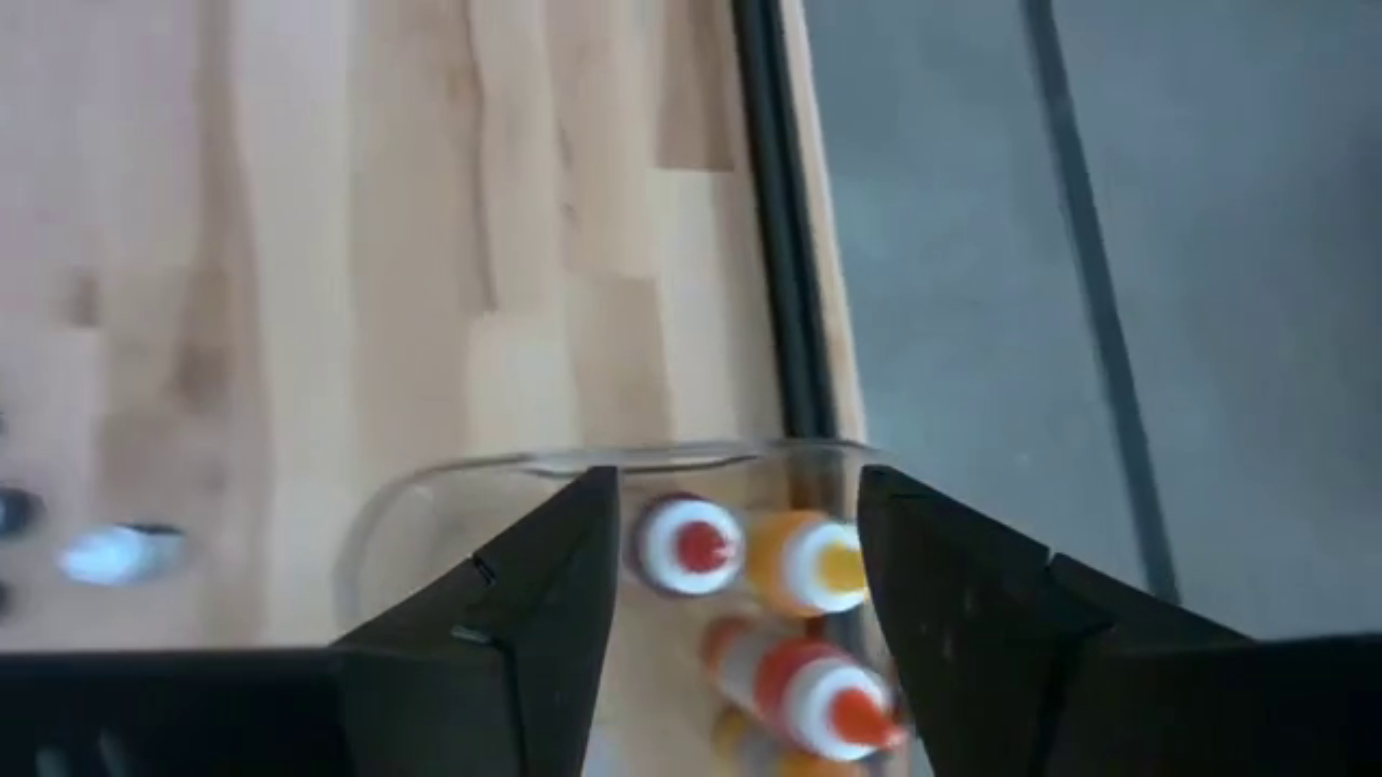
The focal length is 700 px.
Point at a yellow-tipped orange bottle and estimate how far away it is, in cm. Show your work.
Position in the image: (804, 570)
Edge pixels: (806, 512), (806, 616)
Size in the image = 616 - 512 = 104 px
True size ≈ 3.2 cm
Depth = focal length * true size / size in the image = 700 * 3.2 / 104 = 21.5 cm
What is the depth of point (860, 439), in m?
0.335
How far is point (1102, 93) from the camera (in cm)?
161.6
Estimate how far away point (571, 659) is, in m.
0.074
